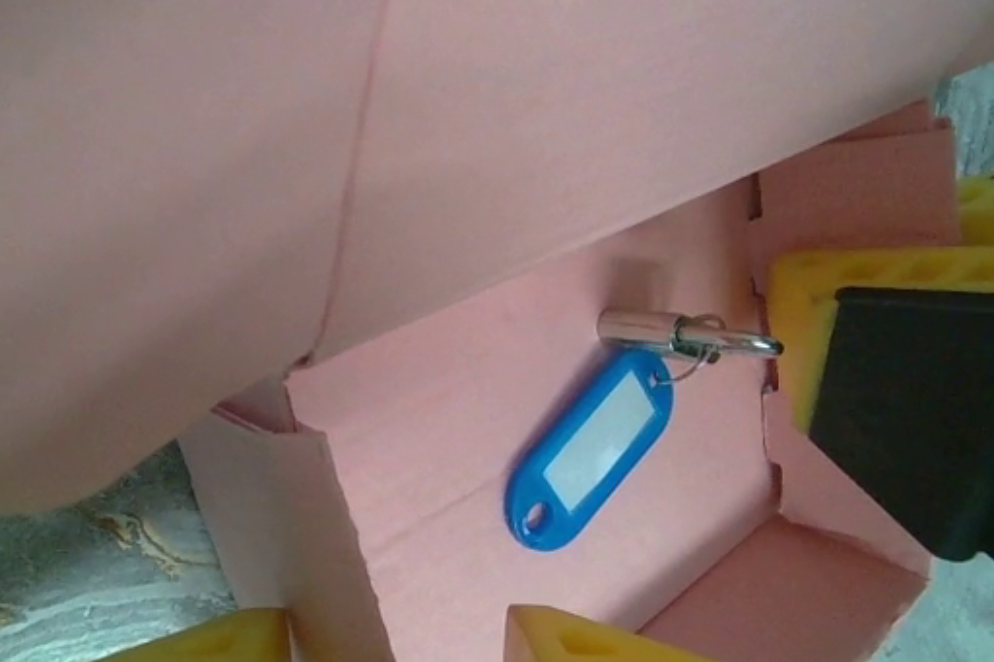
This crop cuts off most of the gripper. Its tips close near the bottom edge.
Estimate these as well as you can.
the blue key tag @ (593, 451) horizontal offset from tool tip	right 4.0 cm
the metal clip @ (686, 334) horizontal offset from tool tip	right 5.5 cm
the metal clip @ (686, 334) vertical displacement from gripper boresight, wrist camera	up 1.4 cm
